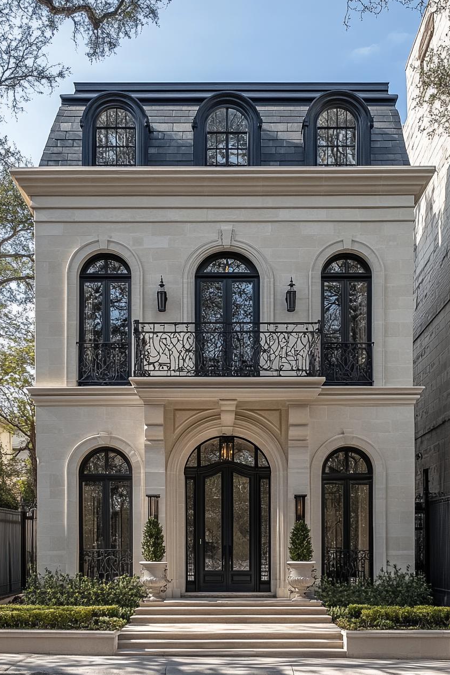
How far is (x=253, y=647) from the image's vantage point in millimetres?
13460

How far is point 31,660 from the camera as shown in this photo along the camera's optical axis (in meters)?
12.5

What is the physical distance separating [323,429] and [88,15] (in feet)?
29.6

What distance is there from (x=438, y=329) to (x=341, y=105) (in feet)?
20.3

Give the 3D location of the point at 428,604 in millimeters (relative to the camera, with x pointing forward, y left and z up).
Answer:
(15115, -3822, -5009)

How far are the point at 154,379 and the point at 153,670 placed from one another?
18.0 feet

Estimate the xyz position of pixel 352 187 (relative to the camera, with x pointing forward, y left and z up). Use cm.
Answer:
(1704, -270, 317)

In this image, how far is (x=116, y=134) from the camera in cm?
1757

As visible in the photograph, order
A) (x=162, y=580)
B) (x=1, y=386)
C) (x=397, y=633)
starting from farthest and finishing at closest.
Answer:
(x=1, y=386) → (x=162, y=580) → (x=397, y=633)

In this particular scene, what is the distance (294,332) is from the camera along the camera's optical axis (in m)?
16.2

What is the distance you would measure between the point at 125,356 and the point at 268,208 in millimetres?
4363

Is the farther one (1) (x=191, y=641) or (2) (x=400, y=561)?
(2) (x=400, y=561)

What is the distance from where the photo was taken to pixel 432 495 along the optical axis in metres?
17.9

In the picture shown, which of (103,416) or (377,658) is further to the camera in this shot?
(103,416)

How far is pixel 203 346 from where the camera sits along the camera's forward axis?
1655cm

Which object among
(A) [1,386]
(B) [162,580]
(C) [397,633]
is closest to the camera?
(C) [397,633]

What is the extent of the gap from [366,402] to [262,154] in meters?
5.79

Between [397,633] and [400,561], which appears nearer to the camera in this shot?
[397,633]

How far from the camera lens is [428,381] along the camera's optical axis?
21028 millimetres

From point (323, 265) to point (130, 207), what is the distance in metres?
4.28

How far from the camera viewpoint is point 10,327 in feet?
84.5

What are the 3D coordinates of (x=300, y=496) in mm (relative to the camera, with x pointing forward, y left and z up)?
(15869, -1489, -3125)

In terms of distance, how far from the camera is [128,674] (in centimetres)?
1178
